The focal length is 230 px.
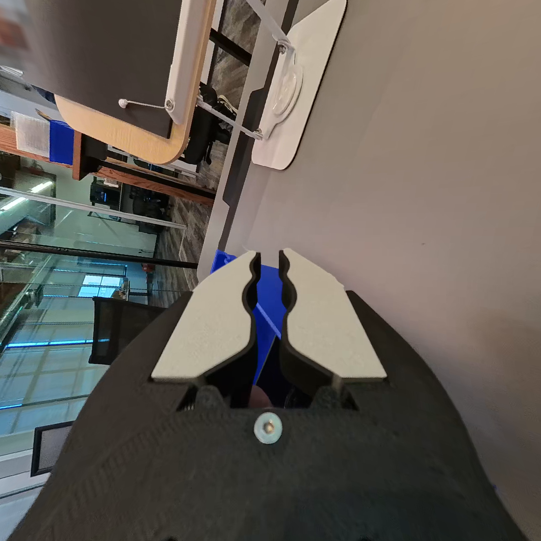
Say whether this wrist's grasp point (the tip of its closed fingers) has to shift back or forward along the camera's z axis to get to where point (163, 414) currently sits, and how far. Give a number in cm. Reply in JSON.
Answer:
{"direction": "back", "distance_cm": 8.8}

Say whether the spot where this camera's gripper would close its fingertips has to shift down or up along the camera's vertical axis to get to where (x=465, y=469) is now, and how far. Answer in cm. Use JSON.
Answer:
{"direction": "down", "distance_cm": 5.1}

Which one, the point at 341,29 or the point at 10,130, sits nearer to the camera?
the point at 341,29

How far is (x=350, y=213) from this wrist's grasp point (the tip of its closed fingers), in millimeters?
152

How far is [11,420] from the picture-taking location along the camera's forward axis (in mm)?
3849

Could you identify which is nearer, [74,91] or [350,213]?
[350,213]

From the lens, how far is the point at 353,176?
255 millimetres

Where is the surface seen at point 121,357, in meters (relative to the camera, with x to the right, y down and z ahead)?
(-0.045, 0.026, 0.068)

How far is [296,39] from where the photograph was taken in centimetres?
38.0

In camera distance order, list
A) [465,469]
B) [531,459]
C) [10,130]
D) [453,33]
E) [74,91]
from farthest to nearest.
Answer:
[10,130] > [74,91] > [453,33] > [531,459] > [465,469]

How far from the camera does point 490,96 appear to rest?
0.16 m

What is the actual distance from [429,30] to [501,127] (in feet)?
0.41

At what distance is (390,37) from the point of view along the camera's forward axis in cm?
23.4

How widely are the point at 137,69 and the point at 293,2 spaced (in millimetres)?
324

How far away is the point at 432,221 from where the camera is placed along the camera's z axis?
0.18 m

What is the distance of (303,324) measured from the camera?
7.9 centimetres

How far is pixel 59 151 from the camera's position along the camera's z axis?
4.108ft

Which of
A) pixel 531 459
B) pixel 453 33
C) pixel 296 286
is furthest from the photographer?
pixel 453 33

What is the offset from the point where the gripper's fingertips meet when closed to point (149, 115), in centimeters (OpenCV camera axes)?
(-16.6, -20.2, 16.9)

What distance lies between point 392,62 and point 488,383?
0.967 ft

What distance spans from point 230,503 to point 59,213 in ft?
22.40

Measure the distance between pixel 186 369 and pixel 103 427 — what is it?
2.1cm

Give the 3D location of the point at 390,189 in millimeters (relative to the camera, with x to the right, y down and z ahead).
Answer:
(115, -77, 217)

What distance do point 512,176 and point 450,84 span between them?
0.10 metres

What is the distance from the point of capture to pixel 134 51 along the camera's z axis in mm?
293

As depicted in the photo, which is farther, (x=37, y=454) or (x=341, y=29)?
(x=37, y=454)

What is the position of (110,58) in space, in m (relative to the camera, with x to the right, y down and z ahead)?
(-0.217, -0.286, 0.306)
